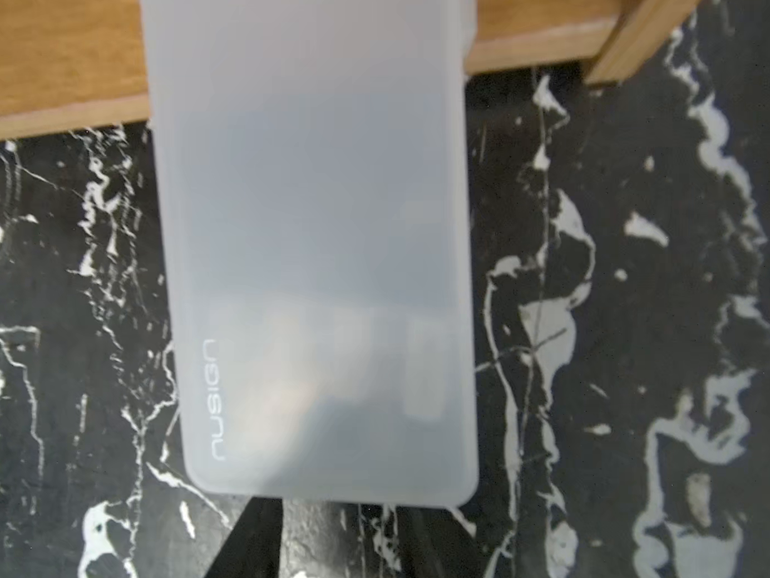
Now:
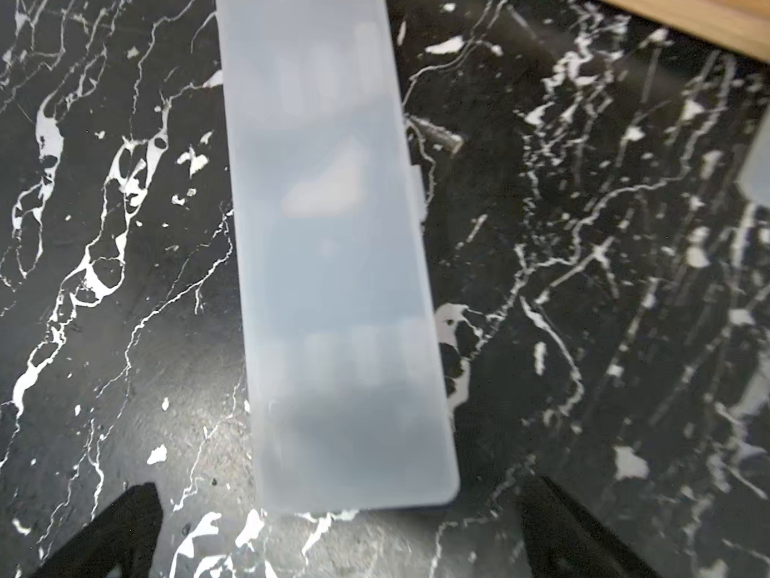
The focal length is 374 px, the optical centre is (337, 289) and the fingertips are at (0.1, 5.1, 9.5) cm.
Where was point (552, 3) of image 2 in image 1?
[57, 144]
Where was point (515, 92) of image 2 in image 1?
[62, 253]
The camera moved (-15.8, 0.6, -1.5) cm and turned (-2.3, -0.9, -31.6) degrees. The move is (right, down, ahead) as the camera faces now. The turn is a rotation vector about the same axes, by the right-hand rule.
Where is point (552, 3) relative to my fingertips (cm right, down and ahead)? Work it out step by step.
Same point in image 1: (57, 144)
Lens distortion: small
Without the rotation = (57, 144) rotated by (2.3, 0.9, 31.6) degrees = (182, 2)
Shift in x = 182 - 552 = -370 px
Pixels from centre = 182 - 337 = -155 px
Depth = (focal length × move right - pixels from centre × move ahead) / shift = (374 × (-15.8) - (-155) × (-1.5)) / (-370) = (-5909.2 - 232.5) / (-370) = -6141.7 / (-370) = 16.6 cm
Right of the camera ≈ 9.6 cm
Down from the camera ≈ -11.8 cm
Offset = (right, down, depth) - fingertips = (9.6, -11.8, 16.6) - (0.1, 5.1, 9.5) = (9.5, -16.9, 7.1) cm
Would closing now pinch that exact spot? no
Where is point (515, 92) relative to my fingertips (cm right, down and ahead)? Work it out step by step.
Same point in image 1: (62, 253)
Lens distortion: small
Without the rotation = (62, 253) rotated by (2.3, 0.9, 31.6) degrees = (131, 101)
Shift in x = 131 - 515 = -384 px
Pixels from centre = 131 - 337 = -206 px
Depth = (focal length × move right - pixels from centre × move ahead) / shift = (374 × (-15.8) - (-206) × (-1.5)) / (-384) = (-5909.2 - 309) / (-384) = -6218.2 / (-384) = 16.2 cm
Right of the camera ≈ 7.7 cm
Down from the camera ≈ -7.9 cm
Offset = (right, down, depth) - fingertips = (7.7, -7.9, 16.2) - (0.1, 5.1, 9.5) = (7.6, -13.0, 6.7) cm
Would closing now pinch that exact spot? no
